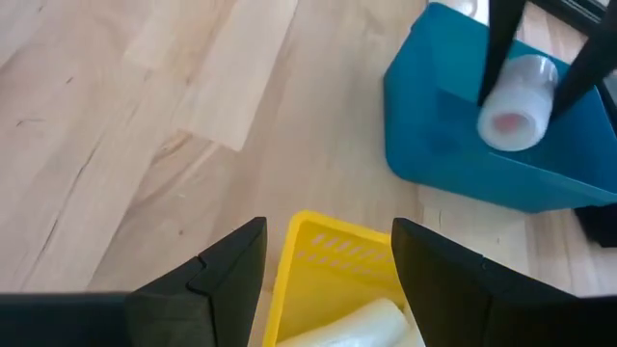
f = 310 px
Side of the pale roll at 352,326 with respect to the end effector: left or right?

right

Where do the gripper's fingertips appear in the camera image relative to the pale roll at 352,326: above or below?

above

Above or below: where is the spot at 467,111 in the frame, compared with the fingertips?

above

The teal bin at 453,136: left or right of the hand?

right

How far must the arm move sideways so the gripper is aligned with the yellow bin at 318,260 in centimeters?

0.4 left

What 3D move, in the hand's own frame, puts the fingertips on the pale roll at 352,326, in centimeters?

1.3 right / 7.3 down / 2.7 forward

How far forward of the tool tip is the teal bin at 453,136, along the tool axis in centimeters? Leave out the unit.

8.6

